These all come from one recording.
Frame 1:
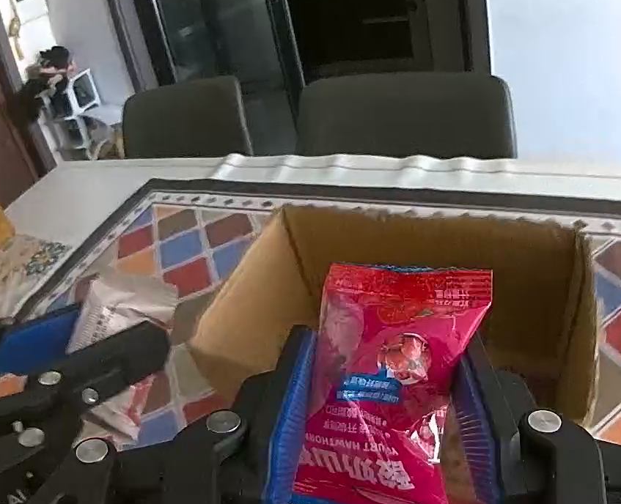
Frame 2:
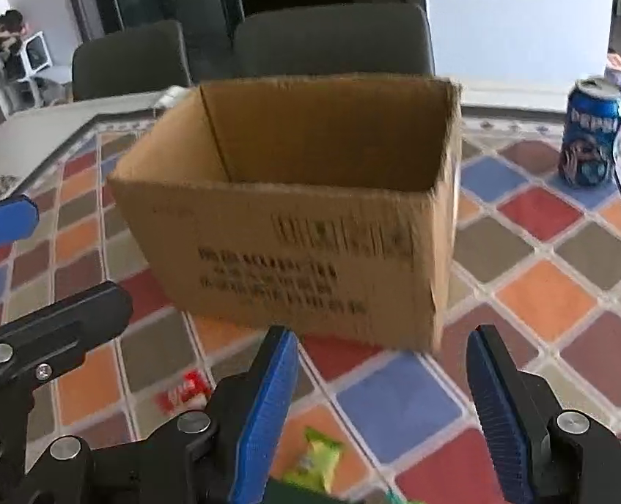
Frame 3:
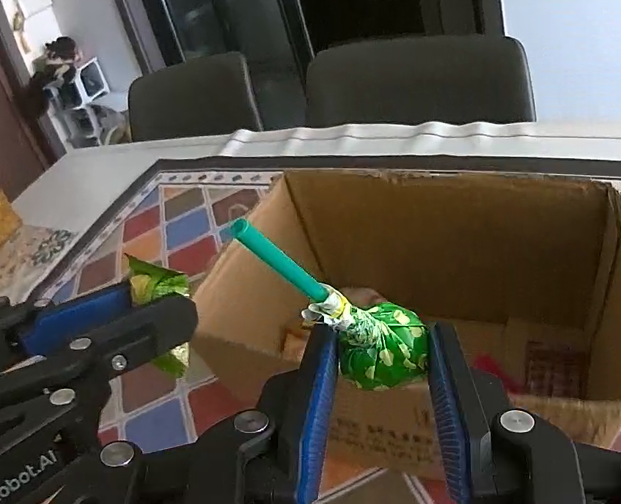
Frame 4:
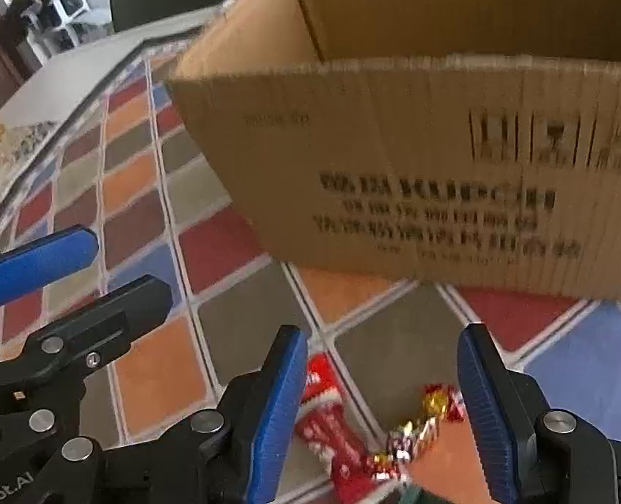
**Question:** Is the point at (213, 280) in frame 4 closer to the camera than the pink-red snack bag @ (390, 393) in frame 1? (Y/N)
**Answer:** N

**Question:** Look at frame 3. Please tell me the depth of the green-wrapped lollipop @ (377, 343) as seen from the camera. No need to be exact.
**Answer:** 112 mm

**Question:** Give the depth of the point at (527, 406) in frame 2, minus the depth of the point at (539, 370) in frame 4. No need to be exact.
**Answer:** -126 mm

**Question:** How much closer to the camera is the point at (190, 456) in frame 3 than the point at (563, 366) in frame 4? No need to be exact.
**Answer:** 124 mm

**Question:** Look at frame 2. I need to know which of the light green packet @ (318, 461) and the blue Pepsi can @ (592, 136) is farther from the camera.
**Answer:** The blue Pepsi can

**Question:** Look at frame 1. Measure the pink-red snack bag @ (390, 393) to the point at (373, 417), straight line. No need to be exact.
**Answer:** 7 mm

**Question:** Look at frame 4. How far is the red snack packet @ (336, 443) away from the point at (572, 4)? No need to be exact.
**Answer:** 270 mm

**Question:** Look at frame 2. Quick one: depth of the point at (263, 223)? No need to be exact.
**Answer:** 263 mm

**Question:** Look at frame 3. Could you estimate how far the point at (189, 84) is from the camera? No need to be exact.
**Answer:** 920 mm

